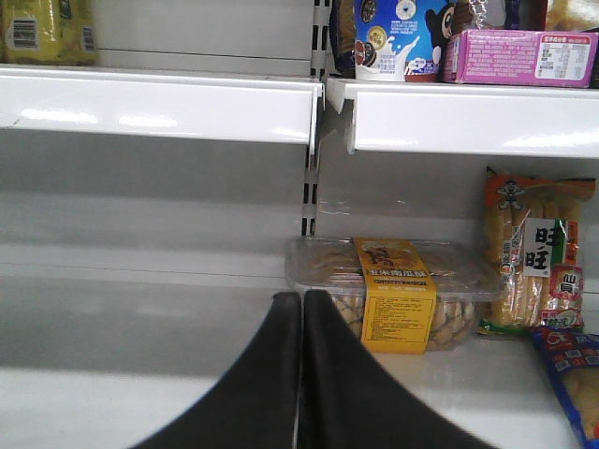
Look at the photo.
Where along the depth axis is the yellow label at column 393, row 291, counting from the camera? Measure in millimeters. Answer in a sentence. From where the picture was taken, the yellow label at column 393, row 291 is about 478 millimeters away.
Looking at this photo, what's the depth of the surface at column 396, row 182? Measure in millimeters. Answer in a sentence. The estimated depth of the surface at column 396, row 182 from the camera is 609 millimeters.
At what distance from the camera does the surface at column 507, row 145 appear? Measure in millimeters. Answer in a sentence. In this image, the depth of the surface at column 507, row 145 is roughly 222 millimeters.
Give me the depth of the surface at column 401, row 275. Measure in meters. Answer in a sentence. The surface at column 401, row 275 has a depth from the camera of 0.502 meters.
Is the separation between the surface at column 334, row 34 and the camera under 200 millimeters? no
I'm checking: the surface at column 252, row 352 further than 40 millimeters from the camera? yes
